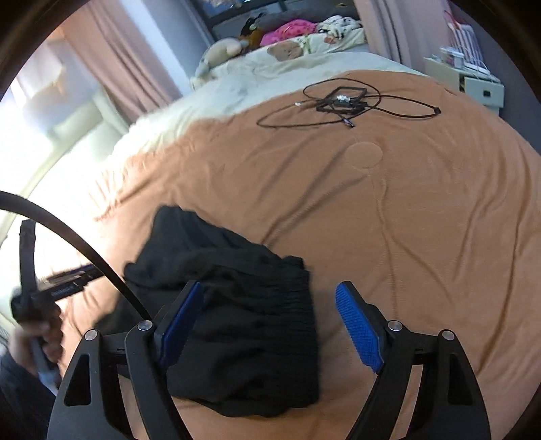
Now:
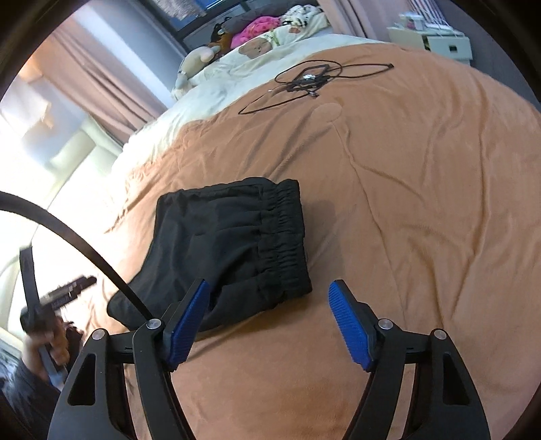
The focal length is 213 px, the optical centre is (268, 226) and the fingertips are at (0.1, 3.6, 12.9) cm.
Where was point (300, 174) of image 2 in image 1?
[322, 230]
